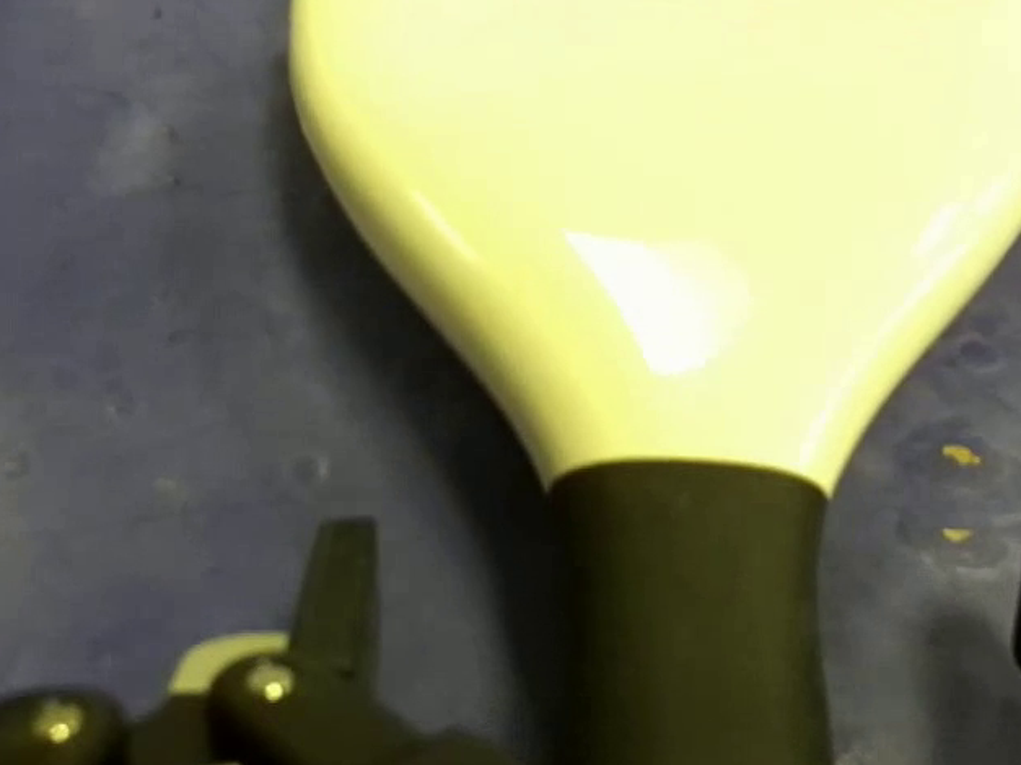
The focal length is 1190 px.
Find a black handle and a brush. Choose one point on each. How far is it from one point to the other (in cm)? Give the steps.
Black handle: pixel (689, 534), depth ~ 14.9 cm
Brush: pixel (681, 135), depth ~ 18.9 cm
Difference across the image ~ 6.0 cm
Depth difference = 18.9 - 14.9 = 4.0 cm
Total distance = sqrt(difference across the image**2 + depth difference**2) = sqrt(6.0**2 + 4.0**2) = 7.2 cm
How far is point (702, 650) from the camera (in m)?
0.141
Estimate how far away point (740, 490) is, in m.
0.153
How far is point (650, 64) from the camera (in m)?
0.198
